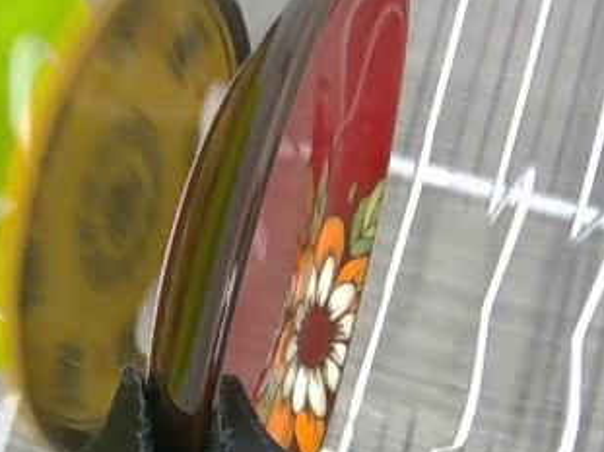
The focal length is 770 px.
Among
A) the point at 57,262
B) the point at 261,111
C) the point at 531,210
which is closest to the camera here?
the point at 261,111

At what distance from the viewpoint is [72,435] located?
199mm

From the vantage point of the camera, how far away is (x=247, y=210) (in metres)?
0.119

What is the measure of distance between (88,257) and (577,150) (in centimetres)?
20.8

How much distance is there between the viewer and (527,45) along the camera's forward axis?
0.332m

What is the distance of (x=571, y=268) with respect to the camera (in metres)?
0.312

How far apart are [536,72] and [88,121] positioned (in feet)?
0.675

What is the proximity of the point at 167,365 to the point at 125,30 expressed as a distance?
0.353 ft

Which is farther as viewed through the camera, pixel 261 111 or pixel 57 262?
pixel 57 262

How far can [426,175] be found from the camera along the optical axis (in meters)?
0.317

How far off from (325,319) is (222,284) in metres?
0.097

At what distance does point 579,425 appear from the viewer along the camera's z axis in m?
0.298

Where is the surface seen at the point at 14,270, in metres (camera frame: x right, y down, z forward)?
(-0.064, 0.010, 0.164)

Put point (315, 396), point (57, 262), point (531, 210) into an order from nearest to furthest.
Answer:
point (57, 262) < point (315, 396) < point (531, 210)

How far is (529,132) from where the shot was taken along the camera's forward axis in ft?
1.061

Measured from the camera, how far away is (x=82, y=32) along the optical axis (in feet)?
0.564

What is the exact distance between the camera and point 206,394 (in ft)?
0.379

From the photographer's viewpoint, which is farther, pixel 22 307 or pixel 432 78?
pixel 432 78

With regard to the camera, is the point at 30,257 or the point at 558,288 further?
the point at 558,288

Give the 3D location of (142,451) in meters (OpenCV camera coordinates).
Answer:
(-0.021, 0.029, 0.096)

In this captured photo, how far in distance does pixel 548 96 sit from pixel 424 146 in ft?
0.180

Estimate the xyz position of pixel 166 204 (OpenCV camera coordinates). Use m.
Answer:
(-0.044, -0.007, 0.245)
